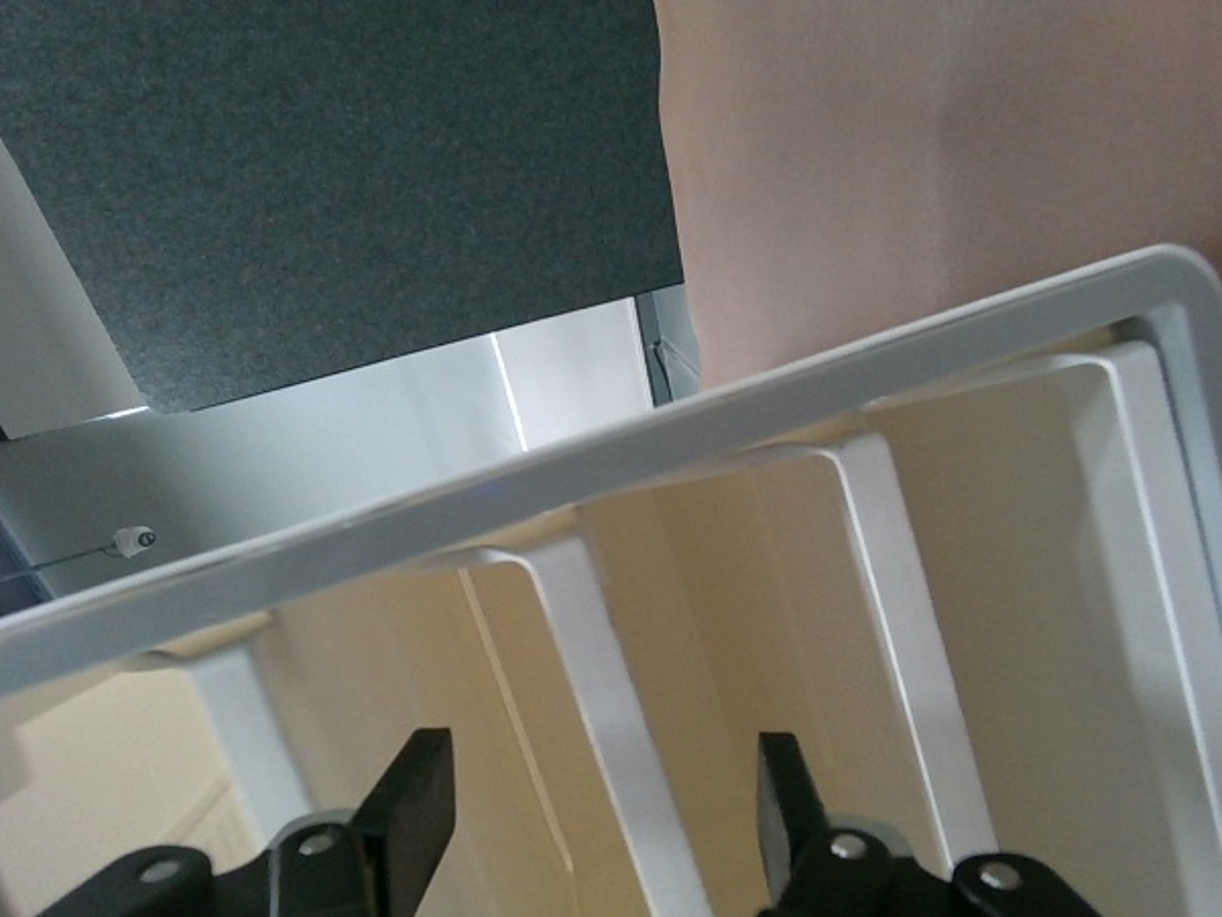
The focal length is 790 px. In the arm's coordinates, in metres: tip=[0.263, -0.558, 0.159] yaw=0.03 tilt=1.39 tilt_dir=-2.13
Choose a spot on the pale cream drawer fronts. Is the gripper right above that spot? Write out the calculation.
Pale cream drawer fronts: pixel (810, 671)
Where the gripper would land: (644, 779)
Offset right in the picture ≈ -0.023 m (measured in the arm's xy plane; from this camera angle, the point appears right of the landing spot)
Offset up in the picture ≈ -0.055 m (measured in the arm's xy plane; from this camera angle, the point appears above the landing spot)
Picture right, in the arm's axes = (cos(yaw), sin(yaw)) = (cos(0.03), sin(0.03)) = (1.000, 0.030)
Picture up, in the arm's axes = (-sin(yaw), cos(yaw)) = (-0.030, 1.000)
Move = offset right × picture right + offset up × picture up = -0.023 × (1.000, 0.030) + (-0.055) × (-0.030, 1.000) = (-0.021, -0.056) m
Goal = tip + move = (0.263, -0.558) + (-0.021, -0.056) = (0.242, -0.614) m
Length of the move = √((-0.021)² + (-0.056)²) = 0.060 m
Lined up (within 0.02 m)? 0.060 ≥ 0.02, so no
